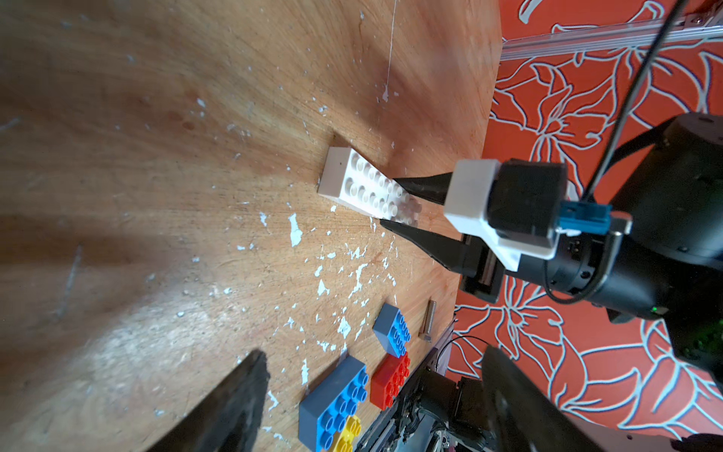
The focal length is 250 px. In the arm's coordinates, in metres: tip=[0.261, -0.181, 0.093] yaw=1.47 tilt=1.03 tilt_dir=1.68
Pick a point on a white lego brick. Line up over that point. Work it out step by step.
White lego brick: pixel (355, 184)
Spot straight below the gripper: (242, 298)
Gap right in the picture ≈ 0.076 m
Gap up in the picture ≈ 0.048 m
Picture right, in the arm's axes = (cos(yaw), sin(yaw)) = (cos(1.47), sin(1.47)) = (0.101, 0.995)
Picture up, in the arm's axes = (-sin(yaw), cos(yaw)) = (-0.995, 0.101)
Move = gap right * picture right + gap up * picture up = 0.076 * (0.101, 0.995) + 0.048 * (-0.995, 0.101) = (-0.040, 0.080) m
Target = tip + move = (0.261, -0.181) + (-0.040, 0.080) = (0.221, -0.101) m
Length of the move = sqrt((-0.040)^2 + 0.080^2) = 0.089 m
Lined up before moving (within 0.02 m)? 0.089 >= 0.02, so no
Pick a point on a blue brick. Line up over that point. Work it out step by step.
Blue brick: pixel (390, 325)
Spot straight below the gripper: (242, 298)
Gap right in the picture ≈ 0.143 m
Gap up in the picture ≈ -0.105 m
Picture right, in the arm's axes = (cos(yaw), sin(yaw)) = (cos(1.47), sin(1.47)) = (0.101, 0.995)
Picture up, in the arm's axes = (-sin(yaw), cos(yaw)) = (-0.995, 0.101)
Move = gap right * picture right + gap up * picture up = 0.143 * (0.101, 0.995) + (-0.105) * (-0.995, 0.101) = (0.119, 0.132) m
Target = tip + move = (0.261, -0.181) + (0.119, 0.132) = (0.380, -0.049) m
Length of the move = sqrt(0.119^2 + 0.132^2) = 0.178 m
Lined up before moving (within 0.02 m)? 0.178 >= 0.02, so no
